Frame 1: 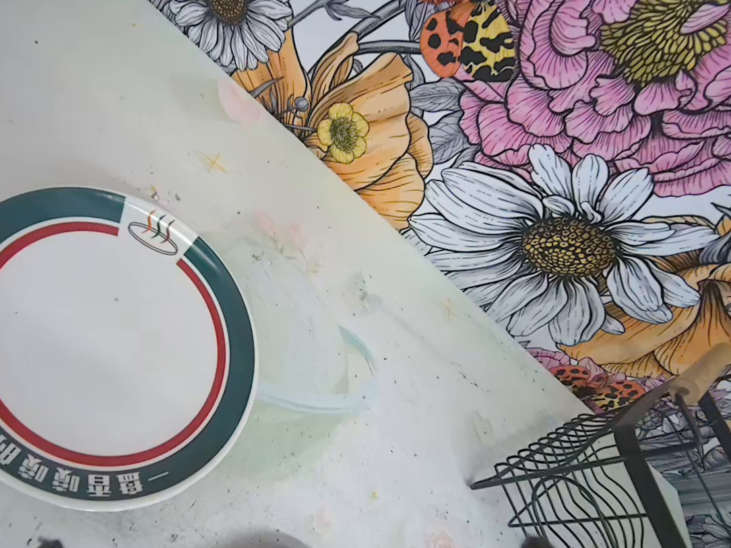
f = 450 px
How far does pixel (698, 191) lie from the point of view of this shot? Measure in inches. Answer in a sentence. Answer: The camera is 20.4 inches from pixel (698, 191).
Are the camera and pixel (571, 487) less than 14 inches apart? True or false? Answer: false
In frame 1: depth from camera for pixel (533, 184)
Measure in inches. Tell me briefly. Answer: 20.9 inches or so.
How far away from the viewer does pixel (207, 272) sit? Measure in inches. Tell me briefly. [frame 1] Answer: 12.0 inches or so.
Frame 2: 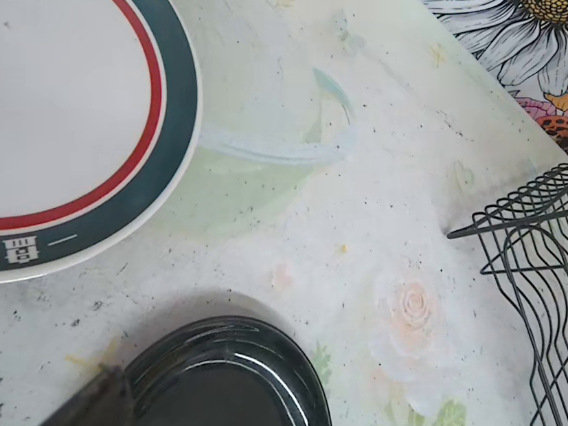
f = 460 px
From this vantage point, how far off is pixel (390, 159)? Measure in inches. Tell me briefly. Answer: About 16.5 inches from the camera.
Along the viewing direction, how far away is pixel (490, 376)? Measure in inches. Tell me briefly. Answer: Roughly 17.4 inches.
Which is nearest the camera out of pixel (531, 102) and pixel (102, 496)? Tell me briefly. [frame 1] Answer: pixel (102, 496)
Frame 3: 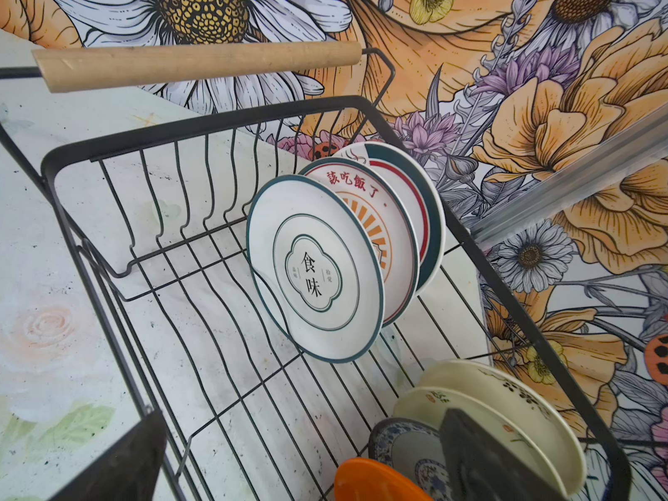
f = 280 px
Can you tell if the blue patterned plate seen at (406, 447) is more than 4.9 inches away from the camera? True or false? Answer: true
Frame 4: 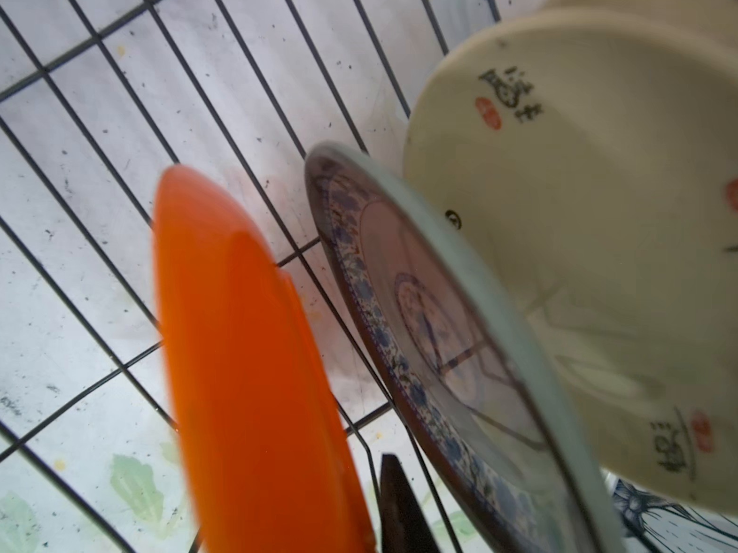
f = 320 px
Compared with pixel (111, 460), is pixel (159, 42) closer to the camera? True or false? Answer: true
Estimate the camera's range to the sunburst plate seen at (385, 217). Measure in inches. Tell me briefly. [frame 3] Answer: 10.7 inches or so.
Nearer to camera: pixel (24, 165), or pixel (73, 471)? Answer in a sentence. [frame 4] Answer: Pixel (24, 165) is closer.
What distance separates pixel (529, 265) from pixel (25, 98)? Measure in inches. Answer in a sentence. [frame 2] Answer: It's about 20.1 inches.
